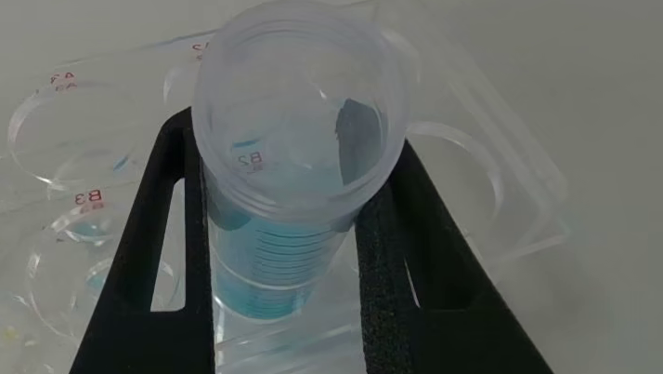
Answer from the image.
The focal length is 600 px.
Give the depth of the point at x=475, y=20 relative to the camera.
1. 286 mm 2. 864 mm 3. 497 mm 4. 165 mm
1.
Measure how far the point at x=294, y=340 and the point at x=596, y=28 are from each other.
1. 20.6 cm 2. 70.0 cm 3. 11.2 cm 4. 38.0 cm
1.
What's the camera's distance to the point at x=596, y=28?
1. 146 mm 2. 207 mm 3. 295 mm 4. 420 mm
3.
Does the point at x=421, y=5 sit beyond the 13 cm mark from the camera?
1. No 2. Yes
2.
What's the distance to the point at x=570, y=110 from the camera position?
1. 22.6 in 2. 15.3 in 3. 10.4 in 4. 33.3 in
3.
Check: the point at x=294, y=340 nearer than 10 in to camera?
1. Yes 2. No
1.
